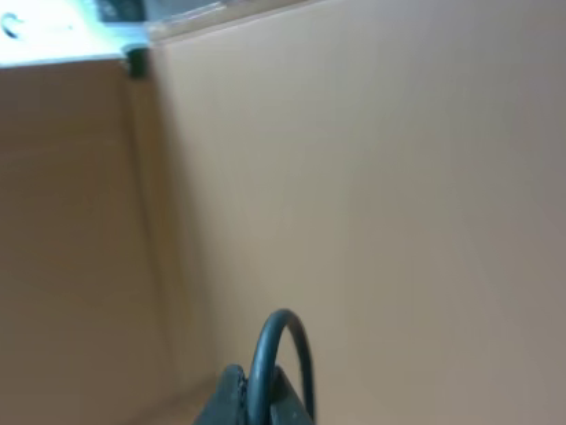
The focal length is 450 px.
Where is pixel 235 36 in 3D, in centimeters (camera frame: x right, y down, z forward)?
(-7.7, -28.0, 71.0)

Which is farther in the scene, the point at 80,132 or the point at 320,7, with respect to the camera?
the point at 80,132

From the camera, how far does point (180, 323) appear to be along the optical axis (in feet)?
3.18

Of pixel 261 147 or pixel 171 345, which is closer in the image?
pixel 261 147

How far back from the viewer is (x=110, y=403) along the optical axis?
0.89 m

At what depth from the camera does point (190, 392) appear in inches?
39.95

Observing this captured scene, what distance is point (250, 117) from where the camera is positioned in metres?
0.74

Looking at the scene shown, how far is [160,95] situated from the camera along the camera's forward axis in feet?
2.98

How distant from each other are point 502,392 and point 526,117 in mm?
323

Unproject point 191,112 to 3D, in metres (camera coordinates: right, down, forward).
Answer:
(-0.177, -0.192, 0.849)

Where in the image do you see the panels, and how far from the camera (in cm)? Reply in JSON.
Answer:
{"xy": [440, 182], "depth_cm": 53.8}

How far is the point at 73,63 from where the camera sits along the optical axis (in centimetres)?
74.1

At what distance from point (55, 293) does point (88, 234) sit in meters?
0.12

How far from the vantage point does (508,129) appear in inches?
18.72

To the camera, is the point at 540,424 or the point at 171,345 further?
the point at 171,345

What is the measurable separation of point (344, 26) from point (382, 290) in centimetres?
35.9

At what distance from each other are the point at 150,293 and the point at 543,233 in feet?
2.34

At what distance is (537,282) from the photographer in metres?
0.49
